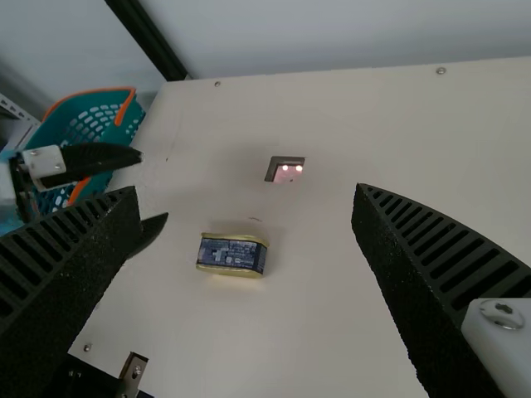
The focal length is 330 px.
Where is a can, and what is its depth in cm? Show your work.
Position in the image: (226, 254)
Endpoints: (199, 251), (265, 258)
Size in pixels = √((265 - 199)² + (258 - 251)²) = 66 px
Actual size ≈ 9.5 cm
Depth = focal length × actual size / size in pixels = 330 × 9.5 / 66 = 47.5 cm
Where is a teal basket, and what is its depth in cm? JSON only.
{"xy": [104, 115], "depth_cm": 86.7}
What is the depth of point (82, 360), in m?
0.512
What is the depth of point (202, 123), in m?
0.673
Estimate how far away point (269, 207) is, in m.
0.522
